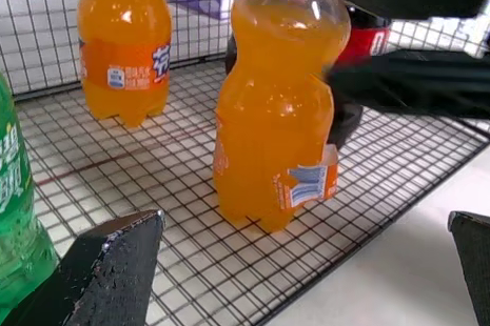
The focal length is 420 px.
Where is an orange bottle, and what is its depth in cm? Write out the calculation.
Pixel: (124, 16)
Endpoints: (79, 32), (171, 32)
Span in the image = 171 - 79 = 92 px
Physical span: about 5.9 cm
Depth = focal length * physical span / span in the image = 420 * 5.9 / 92 = 26.9 cm
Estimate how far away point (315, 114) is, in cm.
20.2
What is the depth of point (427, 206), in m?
0.29
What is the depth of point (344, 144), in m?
0.34
